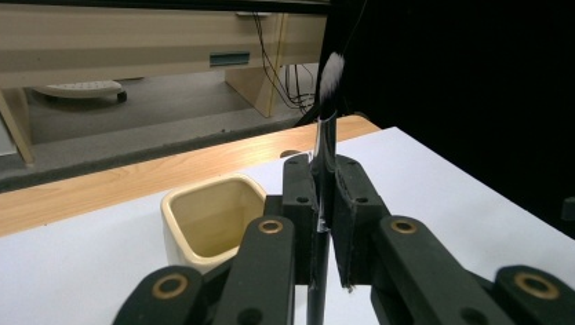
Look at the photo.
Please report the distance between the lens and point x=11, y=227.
332 mm
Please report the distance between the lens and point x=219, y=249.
305 mm
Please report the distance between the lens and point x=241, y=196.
277 mm
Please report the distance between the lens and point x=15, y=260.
285 mm
